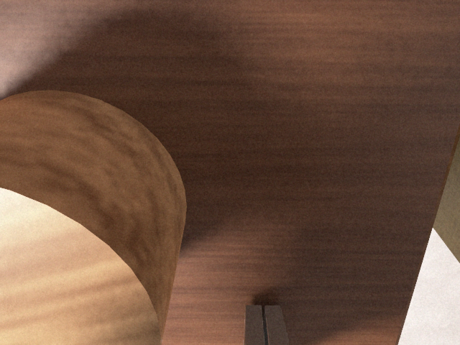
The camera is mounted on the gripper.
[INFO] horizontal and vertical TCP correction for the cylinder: Left by 2.6 cm / up by 5.9 cm
